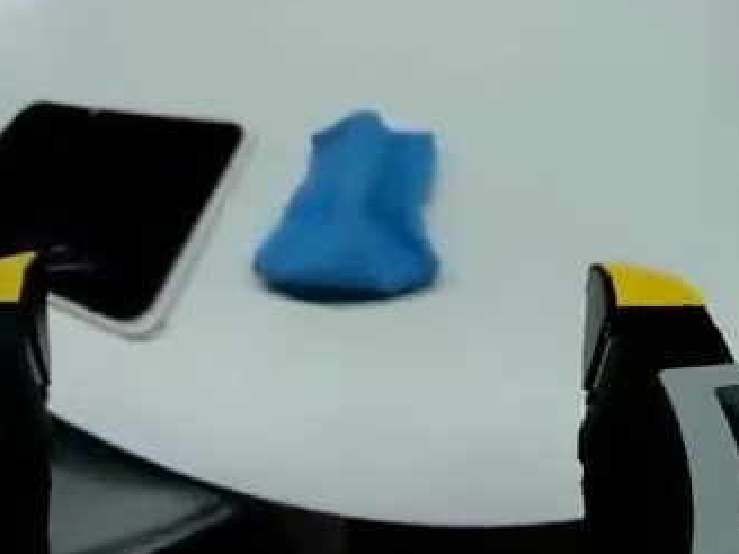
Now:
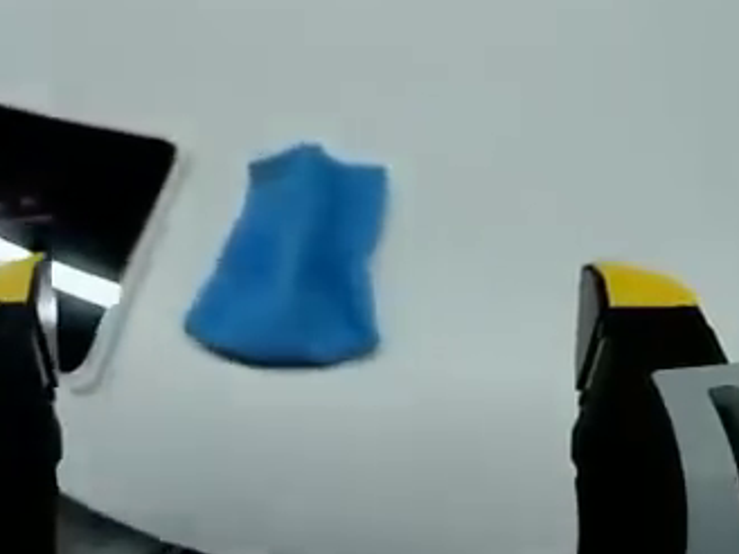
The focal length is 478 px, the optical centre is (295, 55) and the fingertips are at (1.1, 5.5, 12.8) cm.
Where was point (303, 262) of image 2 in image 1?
[363, 210]
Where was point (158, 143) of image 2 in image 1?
[226, 126]
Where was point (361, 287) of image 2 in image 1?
[417, 230]
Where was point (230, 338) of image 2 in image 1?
[297, 274]
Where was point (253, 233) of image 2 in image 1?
[316, 188]
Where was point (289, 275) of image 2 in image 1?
[350, 222]
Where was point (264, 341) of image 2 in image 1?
[329, 275]
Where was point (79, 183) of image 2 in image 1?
[145, 163]
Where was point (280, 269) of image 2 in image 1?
[341, 216]
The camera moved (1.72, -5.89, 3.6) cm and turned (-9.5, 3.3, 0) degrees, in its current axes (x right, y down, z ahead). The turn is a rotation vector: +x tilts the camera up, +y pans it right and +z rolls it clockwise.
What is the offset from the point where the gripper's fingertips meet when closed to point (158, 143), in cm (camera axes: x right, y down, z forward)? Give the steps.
In image 1: (226, 126)
Lens distortion: small
Corrected for the turn = (226, 126) rotated by (9.5, -3.3, 0) degrees = (198, 47)
Disparity in y = 47 - 143 = -96 px
Pixels from centre = 47 - 55 = -8 px
Depth = (focal length × move down - pixels from centre × move ahead) / disparity = (478 × (-5.89) - (-8) × 3.6) / (-96) = (-2815.42 - (-28.8)) / (-96) = -2786.62 / (-96) = 29.0 cm
Right of the camera ≈ -8.7 cm
Down from the camera ≈ 5.6 cm
Offset = (right, down, depth) - fingertips = (-8.7, 5.6, 29.0) - (1.1, 5.5, 12.8) = (-9.8, 0.1, 16.2) cm
Between the fingers? no
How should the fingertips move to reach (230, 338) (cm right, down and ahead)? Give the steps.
In image 1: (297, 274)
Lens distortion: too large to triangulate
Estimated depth ≈ 18.1 cm
Right of the camera ≈ -2.8 cm
Down from the camera ≈ 12.4 cm
Offset = (right, down, depth) - fingertips = (-2.8, 12.4, 18.1) - (1.1, 5.5, 12.8) = (-3.9, 6.9, 5.3) cm
Between the fingers? no
